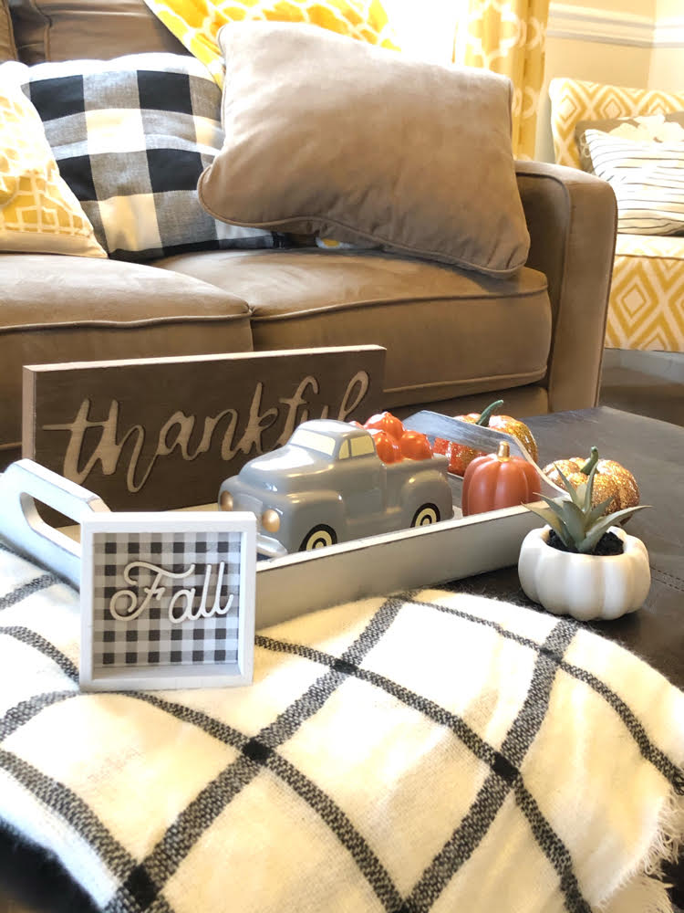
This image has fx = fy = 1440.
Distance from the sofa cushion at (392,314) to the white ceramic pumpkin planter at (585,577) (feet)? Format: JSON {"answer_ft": 2.7}
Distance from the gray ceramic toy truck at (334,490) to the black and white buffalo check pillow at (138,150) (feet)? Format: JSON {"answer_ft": 3.4}
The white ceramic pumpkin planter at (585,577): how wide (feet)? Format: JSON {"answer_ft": 0.4}
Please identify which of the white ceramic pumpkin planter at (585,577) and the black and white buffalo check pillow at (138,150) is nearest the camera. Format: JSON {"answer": "white ceramic pumpkin planter"}
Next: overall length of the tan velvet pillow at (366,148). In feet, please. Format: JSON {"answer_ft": 1.6}
